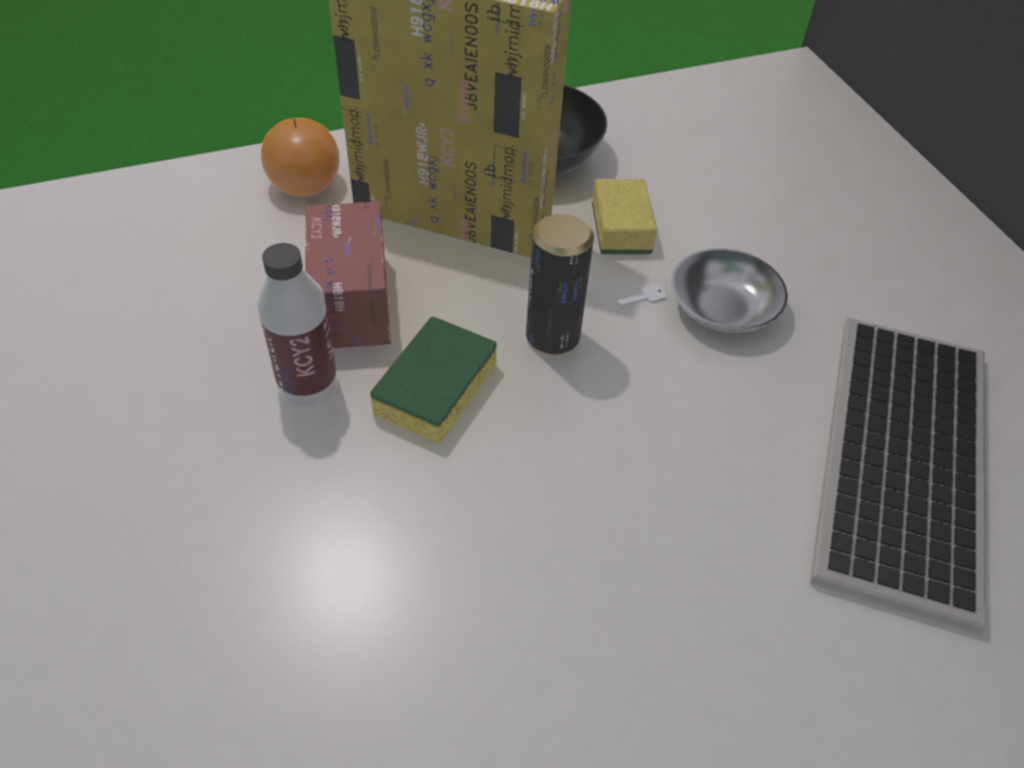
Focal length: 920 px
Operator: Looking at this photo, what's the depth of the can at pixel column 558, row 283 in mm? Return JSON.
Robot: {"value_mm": 797}
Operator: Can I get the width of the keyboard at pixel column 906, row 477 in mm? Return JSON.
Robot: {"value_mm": 132}
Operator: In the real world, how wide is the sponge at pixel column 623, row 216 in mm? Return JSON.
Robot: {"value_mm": 62}
